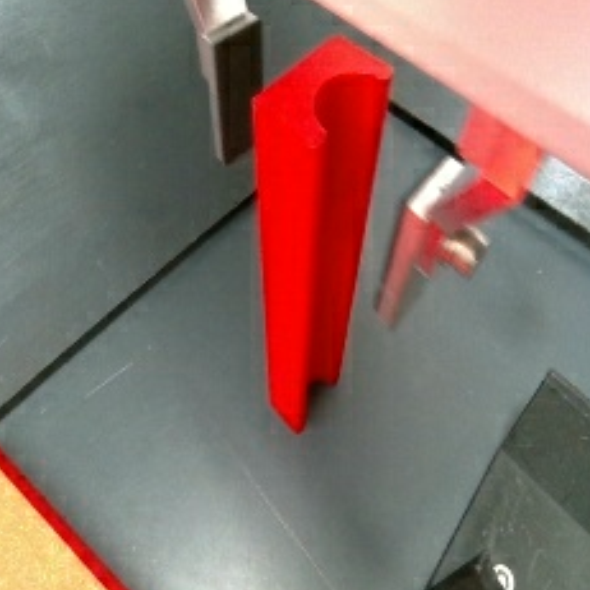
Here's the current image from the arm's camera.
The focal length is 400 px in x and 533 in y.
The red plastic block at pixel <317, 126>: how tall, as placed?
0.148 m
